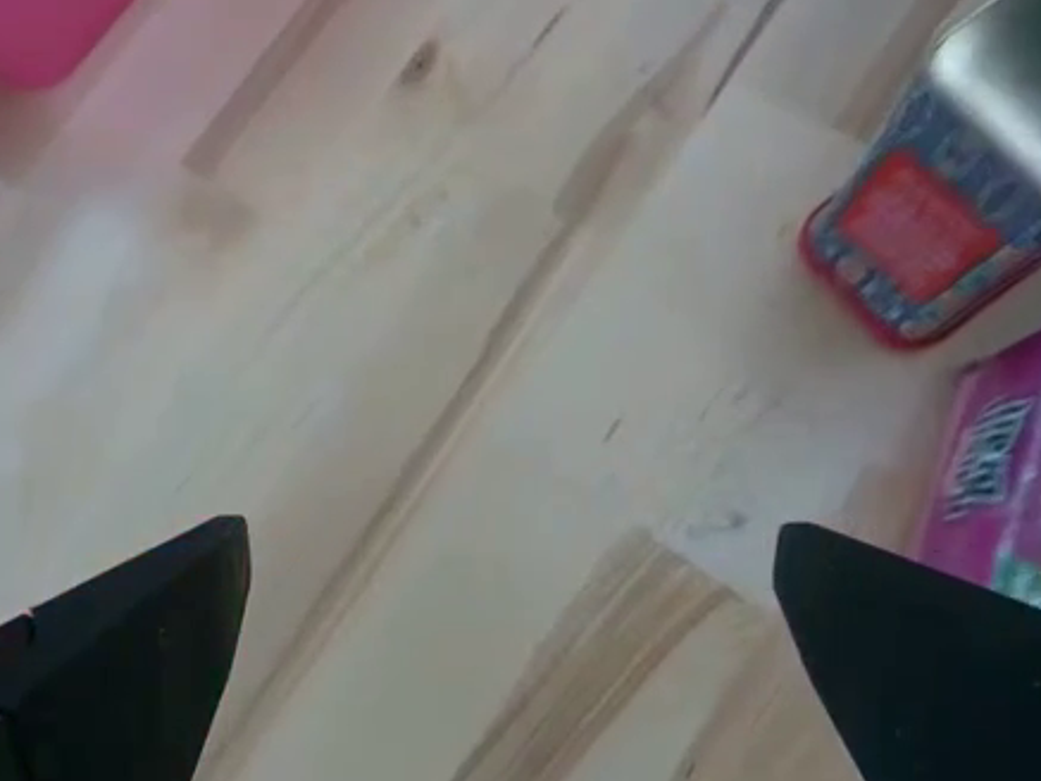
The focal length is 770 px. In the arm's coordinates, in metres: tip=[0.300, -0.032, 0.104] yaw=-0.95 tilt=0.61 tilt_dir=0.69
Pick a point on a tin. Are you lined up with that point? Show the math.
Tin: at (975, 172)
Going straight down, the gripper lands at: (502, 586)
Error right in the image: about 0.088 m
Error up in the image: about 0.071 m
Image right, in the arm's axes = (cos(yaw), sin(yaw)) = (cos(-0.95), sin(-0.95)) = (0.582, -0.813)
Image up, in the arm's axes = (-sin(yaw), cos(yaw)) = (0.813, 0.582)
Move = error right * image right + error up * image up = 0.088 * (0.582, -0.813) + 0.071 * (0.813, 0.582) = (0.109, -0.030) m
New position = tip + move = (0.300, -0.032) + (0.109, -0.030) = (0.409, -0.062) m
Distance to move = sqrt(0.109^2 + (-0.030)^2) = 0.113 m
Lined up (within 0.02 m)? 0.113 >= 0.02, so no
